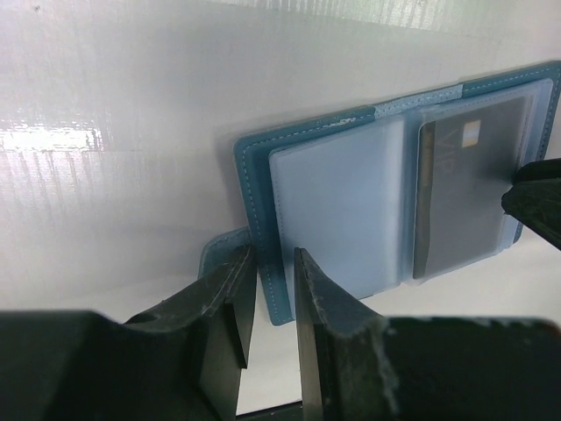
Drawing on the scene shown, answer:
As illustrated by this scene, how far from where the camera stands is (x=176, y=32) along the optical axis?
0.108m

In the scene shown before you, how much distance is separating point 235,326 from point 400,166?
97 millimetres

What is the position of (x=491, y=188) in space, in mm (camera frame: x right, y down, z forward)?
(102, -13, 168)

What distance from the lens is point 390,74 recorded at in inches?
5.39

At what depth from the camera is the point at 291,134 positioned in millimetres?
129

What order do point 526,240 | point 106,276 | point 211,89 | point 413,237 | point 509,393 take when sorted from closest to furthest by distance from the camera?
1. point 509,393
2. point 211,89
3. point 106,276
4. point 413,237
5. point 526,240

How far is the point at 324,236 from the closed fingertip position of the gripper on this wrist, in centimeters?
2.4

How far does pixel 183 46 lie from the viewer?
111mm

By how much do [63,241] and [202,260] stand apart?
0.174 ft

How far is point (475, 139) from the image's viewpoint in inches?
5.93

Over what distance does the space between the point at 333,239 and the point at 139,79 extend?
0.327ft

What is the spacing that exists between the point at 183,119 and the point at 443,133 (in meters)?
0.106

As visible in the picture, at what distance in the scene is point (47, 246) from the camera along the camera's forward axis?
0.128m

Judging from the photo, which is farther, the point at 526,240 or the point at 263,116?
the point at 526,240

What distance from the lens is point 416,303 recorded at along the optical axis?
214mm

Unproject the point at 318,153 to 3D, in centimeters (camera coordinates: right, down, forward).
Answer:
(1.3, -2.3, 13.3)

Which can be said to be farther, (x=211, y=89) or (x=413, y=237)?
(x=413, y=237)

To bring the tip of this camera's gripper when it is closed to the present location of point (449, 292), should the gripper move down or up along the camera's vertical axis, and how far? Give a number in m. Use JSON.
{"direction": "down", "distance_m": 0.034}

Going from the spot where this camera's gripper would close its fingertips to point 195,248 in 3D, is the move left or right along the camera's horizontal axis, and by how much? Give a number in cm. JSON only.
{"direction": "left", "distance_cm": 3.3}

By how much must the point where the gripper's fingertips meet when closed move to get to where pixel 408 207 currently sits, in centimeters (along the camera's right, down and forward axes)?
(6.3, -1.9, 1.1)

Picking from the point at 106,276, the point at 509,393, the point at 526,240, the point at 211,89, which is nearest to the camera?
the point at 509,393

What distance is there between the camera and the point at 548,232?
134mm

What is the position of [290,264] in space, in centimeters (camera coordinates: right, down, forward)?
(0.3, 2.3, 15.6)

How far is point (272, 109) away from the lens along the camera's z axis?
0.129 metres

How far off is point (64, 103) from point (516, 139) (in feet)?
0.610

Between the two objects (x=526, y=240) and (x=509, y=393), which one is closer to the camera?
(x=509, y=393)

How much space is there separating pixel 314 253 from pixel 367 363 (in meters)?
0.124
